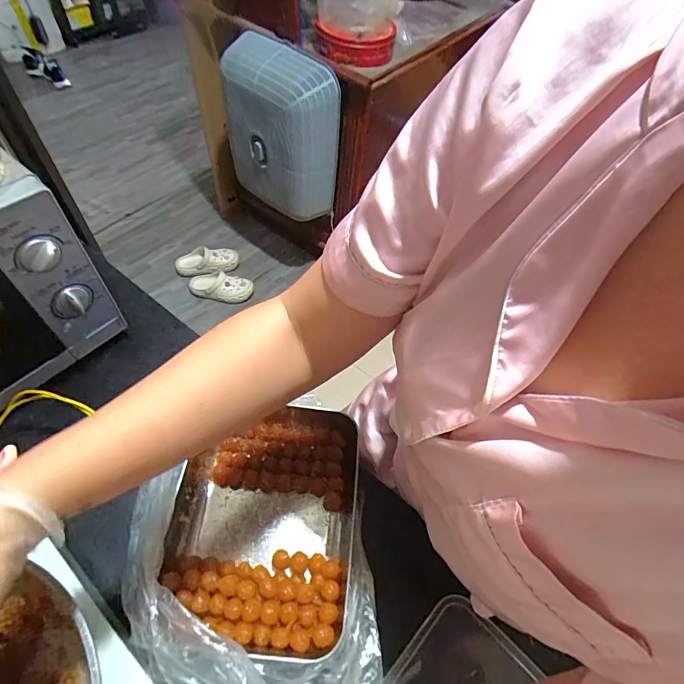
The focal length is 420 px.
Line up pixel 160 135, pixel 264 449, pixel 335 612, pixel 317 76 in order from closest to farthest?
pixel 335 612 → pixel 264 449 → pixel 317 76 → pixel 160 135

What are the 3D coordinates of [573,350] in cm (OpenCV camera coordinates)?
(11.8, 0.4, 21.2)

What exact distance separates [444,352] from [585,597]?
0.139m

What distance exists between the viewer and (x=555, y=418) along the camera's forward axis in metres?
0.205

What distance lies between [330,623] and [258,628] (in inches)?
2.78

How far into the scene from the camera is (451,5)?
134.1 cm

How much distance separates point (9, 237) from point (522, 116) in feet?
1.537

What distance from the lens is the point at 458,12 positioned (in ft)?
4.348

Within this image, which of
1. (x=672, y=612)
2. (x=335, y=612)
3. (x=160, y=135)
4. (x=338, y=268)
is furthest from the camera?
(x=160, y=135)

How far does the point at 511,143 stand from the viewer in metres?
0.194

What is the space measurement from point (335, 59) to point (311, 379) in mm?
1094

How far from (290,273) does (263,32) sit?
86.0 centimetres

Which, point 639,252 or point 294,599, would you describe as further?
point 294,599

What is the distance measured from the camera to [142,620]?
1.183 feet

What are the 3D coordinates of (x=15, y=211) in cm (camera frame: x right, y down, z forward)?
(-31.4, -12.6, 40.0)

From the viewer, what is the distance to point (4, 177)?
41.6cm

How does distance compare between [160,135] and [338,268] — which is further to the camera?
[160,135]

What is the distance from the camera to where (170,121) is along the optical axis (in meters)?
2.391

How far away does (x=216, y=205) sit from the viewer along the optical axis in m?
2.030

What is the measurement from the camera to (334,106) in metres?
1.165

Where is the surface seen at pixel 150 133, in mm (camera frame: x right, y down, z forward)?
(-1062, -1158, 2310)

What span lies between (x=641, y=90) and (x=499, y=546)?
225 millimetres

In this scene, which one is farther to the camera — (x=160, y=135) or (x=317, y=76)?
(x=160, y=135)
